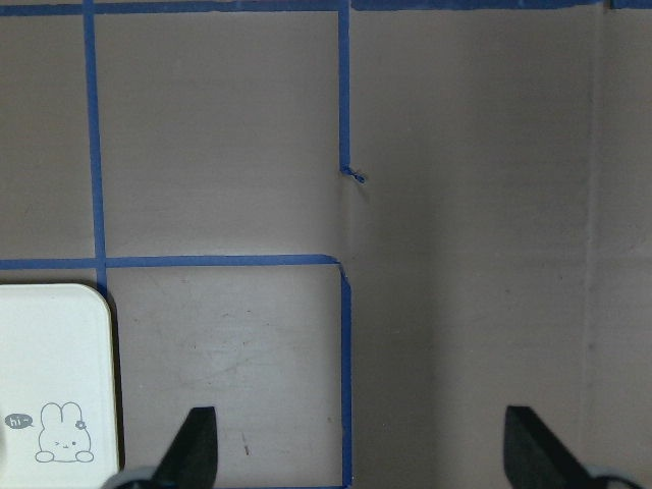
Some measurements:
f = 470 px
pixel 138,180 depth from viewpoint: 45.9 centimeters
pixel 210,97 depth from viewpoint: 45.2 centimeters
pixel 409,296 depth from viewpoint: 47.0 centimeters
